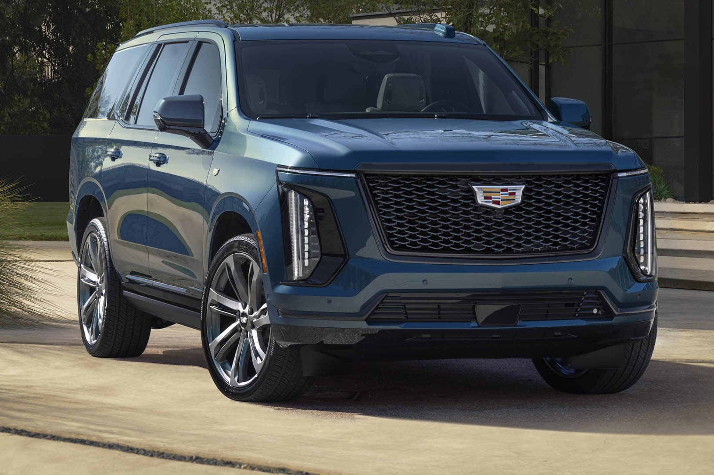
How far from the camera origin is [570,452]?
5563 millimetres

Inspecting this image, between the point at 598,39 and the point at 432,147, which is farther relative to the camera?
the point at 598,39

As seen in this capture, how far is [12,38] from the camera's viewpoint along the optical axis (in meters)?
48.3

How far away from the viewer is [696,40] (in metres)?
22.4

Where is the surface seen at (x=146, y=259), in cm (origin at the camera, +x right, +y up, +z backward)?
(-128, -13, -798)

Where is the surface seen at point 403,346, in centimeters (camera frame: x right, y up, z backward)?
(22, -51, -616)

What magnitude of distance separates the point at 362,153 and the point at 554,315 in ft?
3.97

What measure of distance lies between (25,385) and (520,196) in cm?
300

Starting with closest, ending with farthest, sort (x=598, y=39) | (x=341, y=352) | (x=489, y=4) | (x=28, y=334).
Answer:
(x=341, y=352)
(x=28, y=334)
(x=489, y=4)
(x=598, y=39)

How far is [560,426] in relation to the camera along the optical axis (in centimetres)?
620

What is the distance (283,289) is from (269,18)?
122 feet

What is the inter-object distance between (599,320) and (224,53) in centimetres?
274

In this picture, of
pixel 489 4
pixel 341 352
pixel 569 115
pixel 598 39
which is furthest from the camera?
pixel 598 39

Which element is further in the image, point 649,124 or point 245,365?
point 649,124

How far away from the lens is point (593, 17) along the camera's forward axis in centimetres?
2600

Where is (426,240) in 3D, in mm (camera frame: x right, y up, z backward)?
(330, -13, -6191)

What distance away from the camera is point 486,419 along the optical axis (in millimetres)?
6348

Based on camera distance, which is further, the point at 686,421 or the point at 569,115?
the point at 569,115

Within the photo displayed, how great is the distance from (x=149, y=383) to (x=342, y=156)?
2.13 meters

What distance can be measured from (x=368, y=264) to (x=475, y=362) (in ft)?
8.24

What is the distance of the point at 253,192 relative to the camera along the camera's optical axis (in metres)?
6.46

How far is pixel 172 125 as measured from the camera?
7.20 m

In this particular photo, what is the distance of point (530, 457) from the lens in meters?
5.47
